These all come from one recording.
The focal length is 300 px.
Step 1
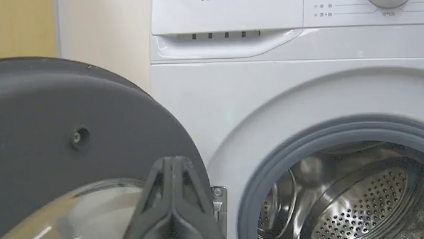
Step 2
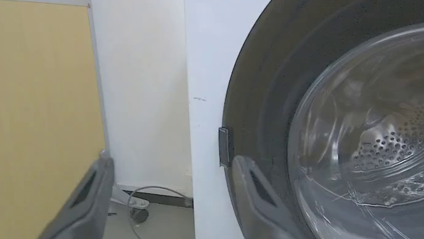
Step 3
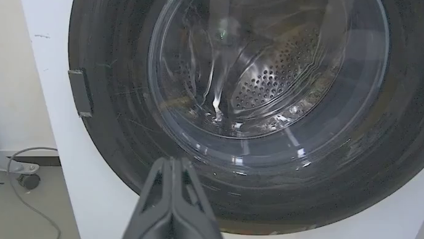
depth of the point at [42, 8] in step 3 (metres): 0.37
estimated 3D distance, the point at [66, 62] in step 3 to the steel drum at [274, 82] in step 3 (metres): 0.30
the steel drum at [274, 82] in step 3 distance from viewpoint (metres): 0.47
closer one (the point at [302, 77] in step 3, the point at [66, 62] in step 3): point at [66, 62] in step 3
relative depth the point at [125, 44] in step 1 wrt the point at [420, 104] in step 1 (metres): 0.53
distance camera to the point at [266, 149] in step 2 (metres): 0.46
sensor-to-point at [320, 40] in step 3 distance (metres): 0.45
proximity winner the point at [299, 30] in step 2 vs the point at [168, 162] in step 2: point at [299, 30] in step 2
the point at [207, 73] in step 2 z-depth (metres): 0.46
